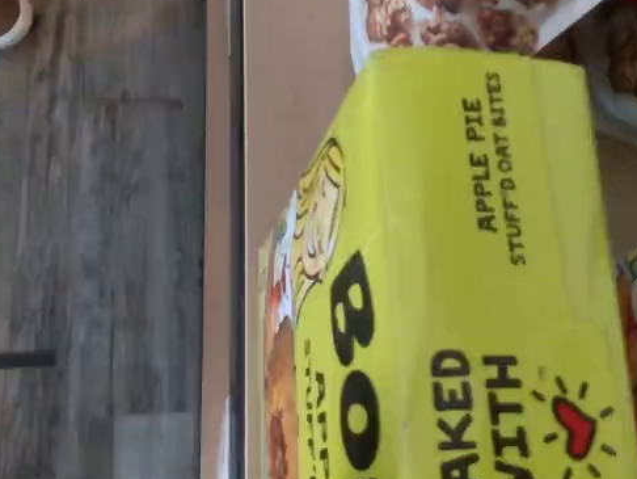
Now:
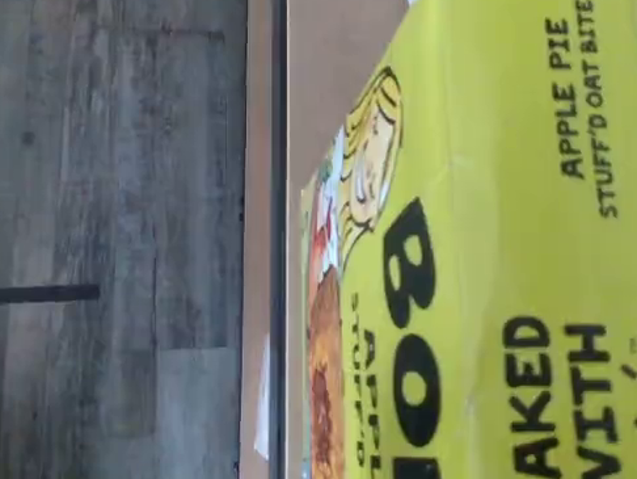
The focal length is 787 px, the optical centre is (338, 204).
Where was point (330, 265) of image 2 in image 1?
[285, 317]
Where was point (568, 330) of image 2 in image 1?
[485, 360]
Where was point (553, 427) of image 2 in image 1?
[475, 444]
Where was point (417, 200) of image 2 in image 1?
[358, 253]
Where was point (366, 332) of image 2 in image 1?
[317, 374]
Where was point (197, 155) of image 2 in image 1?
[156, 220]
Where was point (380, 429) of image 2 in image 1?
[330, 461]
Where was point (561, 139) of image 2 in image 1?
[477, 199]
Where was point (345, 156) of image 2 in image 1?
[298, 216]
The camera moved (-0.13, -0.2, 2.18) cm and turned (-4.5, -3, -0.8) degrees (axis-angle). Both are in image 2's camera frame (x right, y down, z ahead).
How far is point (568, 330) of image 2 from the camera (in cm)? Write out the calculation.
In image 1: (485, 360)
Lens distortion: small
With the camera's turn undone = (485, 360) rotated by (4.5, 3, 0.8) degrees = (524, 300)
Parallax in x = 524 - 568 = -44 px
Pixels from centre = 524 - 338 = 186 px
Depth = (focal length * move right - pixels from centre * move ahead) / parallax = (787 * (-0.13) - 186 * 2.18) / (-44) = (-102.31 - 405.48) / (-44) = -507.79 / (-44) = 11.5 cm
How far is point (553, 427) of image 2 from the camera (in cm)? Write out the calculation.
In image 1: (475, 444)
Lens distortion: small
With the camera's turn undone = (475, 444) rotated by (4.5, 3, 0.8) degrees = (512, 382)
Parallax in y = 382 - 427 = -45 px
Pixels from centre = 382 - 204 = 178 px
Depth = (focal length * move down - pixels from centre * move ahead) / parallax = (787 * (-0.2) - 178 * 2.18) / (-45) = (-157.4 - 388.04) / (-45) = -545.44 / (-45) = 12.1 cm
